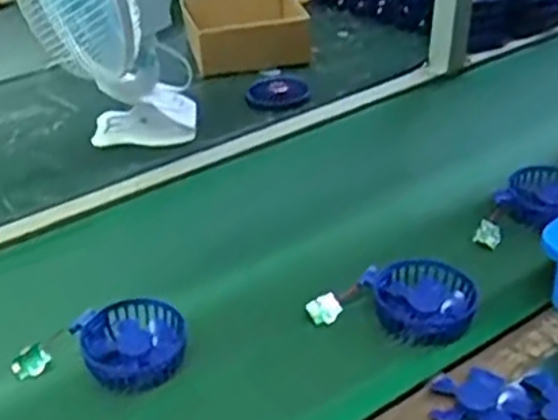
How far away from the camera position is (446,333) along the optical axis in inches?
26.84

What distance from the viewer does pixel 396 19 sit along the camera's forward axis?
54.81 inches

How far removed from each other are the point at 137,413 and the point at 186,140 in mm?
408

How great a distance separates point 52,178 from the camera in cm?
96.0

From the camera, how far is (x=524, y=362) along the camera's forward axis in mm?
684

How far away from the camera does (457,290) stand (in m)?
0.736

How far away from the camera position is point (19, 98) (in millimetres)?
1158

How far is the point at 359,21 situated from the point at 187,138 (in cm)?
53.4

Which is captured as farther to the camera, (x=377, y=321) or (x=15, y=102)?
(x=15, y=102)

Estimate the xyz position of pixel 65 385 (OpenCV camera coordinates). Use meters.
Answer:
(-0.195, 0.161, 0.712)

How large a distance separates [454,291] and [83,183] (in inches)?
18.62

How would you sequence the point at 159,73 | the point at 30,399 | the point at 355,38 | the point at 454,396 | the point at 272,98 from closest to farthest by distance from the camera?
the point at 454,396 → the point at 30,399 → the point at 159,73 → the point at 272,98 → the point at 355,38

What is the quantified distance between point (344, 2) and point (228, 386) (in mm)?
922

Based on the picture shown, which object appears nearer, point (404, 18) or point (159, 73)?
point (159, 73)

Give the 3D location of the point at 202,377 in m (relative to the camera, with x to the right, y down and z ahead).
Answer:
(-0.071, 0.156, 0.731)

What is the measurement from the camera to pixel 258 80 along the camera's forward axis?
116.9 centimetres

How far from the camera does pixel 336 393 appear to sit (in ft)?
2.371

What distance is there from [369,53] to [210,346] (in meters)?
0.749

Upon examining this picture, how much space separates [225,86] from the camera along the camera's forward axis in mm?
1158

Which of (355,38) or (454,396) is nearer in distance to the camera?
(454,396)

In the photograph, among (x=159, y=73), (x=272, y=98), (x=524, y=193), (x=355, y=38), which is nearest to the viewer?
(x=524, y=193)

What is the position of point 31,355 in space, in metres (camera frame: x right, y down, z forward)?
(-0.214, 0.126, 0.672)

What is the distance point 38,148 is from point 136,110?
134 mm
